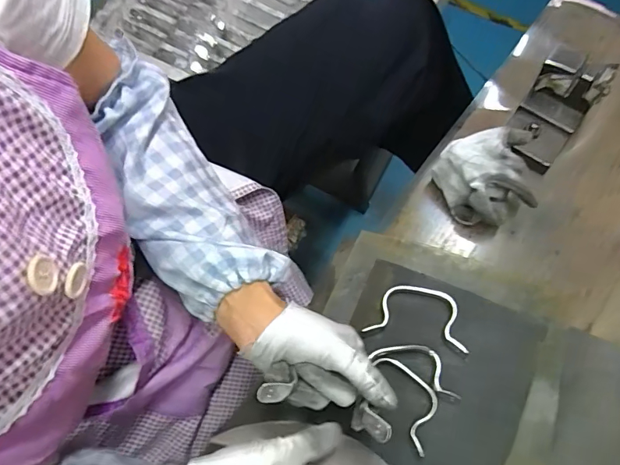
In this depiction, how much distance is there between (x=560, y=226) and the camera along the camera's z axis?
437mm

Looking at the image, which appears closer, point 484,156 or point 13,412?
point 13,412

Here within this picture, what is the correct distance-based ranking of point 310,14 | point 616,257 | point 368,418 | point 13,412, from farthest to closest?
point 310,14, point 616,257, point 368,418, point 13,412

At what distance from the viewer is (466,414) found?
0.373 meters

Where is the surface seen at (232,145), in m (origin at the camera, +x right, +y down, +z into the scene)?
(-0.086, -0.098, 0.522)

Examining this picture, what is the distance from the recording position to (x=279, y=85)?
513mm

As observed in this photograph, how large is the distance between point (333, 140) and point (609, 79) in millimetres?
285

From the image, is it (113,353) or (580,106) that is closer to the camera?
(113,353)

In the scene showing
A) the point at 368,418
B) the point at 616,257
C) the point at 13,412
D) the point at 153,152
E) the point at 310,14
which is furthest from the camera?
the point at 310,14

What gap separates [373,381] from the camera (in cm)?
31.9

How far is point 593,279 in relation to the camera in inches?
16.37

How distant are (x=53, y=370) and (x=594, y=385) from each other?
0.433 metres

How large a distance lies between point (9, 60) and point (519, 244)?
0.423 metres

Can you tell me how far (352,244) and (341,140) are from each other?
0.135 meters

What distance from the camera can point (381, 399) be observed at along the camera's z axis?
1.045 ft

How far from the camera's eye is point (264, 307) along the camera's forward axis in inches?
13.74

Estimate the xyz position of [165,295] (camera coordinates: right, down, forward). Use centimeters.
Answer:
(-12.9, 5.8, 40.8)

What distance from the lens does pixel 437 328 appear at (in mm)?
405

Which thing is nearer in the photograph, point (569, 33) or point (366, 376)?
point (366, 376)

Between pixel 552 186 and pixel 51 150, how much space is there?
444mm

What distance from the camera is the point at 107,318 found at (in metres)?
0.300

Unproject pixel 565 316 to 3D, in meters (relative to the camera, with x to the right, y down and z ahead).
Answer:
(0.252, 0.082, 0.404)

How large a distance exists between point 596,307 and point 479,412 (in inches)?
6.44
